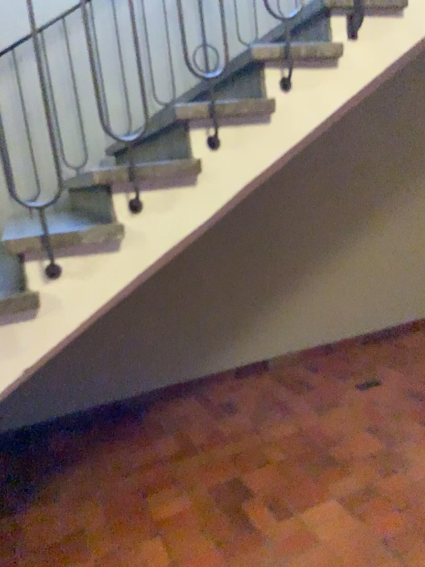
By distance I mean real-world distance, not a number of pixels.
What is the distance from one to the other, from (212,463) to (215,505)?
0.35m

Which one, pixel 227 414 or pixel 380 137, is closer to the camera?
pixel 227 414

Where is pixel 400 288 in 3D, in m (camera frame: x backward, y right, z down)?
(-4.25, 1.69, 0.09)

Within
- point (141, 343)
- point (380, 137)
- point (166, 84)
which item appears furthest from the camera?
point (380, 137)

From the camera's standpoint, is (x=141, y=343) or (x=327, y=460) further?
(x=141, y=343)

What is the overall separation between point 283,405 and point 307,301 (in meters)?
0.99

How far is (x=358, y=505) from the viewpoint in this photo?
2246 mm

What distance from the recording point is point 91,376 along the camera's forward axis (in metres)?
3.35

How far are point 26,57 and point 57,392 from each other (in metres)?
2.14

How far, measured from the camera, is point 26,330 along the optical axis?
1.49 meters

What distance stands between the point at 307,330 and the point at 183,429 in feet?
4.69

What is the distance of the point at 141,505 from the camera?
94.9 inches

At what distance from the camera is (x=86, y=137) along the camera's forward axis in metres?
3.07

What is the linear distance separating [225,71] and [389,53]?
0.62m

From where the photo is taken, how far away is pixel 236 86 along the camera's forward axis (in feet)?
5.66

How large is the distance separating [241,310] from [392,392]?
1.21 meters

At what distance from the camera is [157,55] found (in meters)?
3.10

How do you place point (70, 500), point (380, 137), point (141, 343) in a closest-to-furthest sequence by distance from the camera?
point (70, 500) < point (141, 343) < point (380, 137)

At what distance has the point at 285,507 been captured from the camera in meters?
2.28

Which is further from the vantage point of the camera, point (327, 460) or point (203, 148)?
point (327, 460)

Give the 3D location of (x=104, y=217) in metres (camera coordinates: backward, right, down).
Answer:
(-2.28, -0.51, -0.29)

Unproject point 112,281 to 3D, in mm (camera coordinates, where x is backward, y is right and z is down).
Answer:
(-1575, -326, 13)

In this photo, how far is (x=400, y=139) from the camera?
3.99 metres
